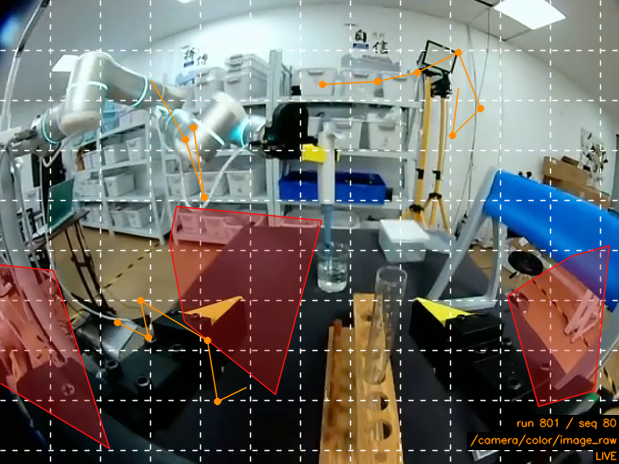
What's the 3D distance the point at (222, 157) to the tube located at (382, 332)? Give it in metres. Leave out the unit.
2.57
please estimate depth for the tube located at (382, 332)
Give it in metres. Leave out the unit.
0.16
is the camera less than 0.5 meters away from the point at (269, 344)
yes
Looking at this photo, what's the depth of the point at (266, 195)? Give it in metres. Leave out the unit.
2.00
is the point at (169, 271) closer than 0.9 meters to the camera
no
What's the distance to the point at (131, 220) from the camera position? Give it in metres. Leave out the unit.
2.37
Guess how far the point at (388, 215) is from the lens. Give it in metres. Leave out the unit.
2.25
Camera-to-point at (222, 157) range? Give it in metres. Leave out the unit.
2.35
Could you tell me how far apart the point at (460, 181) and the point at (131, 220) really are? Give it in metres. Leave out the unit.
3.97
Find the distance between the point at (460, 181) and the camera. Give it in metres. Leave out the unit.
2.11
